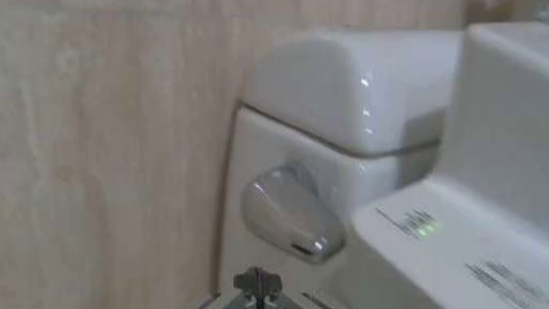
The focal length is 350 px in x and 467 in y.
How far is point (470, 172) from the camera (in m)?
0.21
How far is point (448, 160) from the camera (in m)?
0.22
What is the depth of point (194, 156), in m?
0.36
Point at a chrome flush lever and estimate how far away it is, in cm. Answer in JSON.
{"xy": [291, 218], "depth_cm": 23.6}
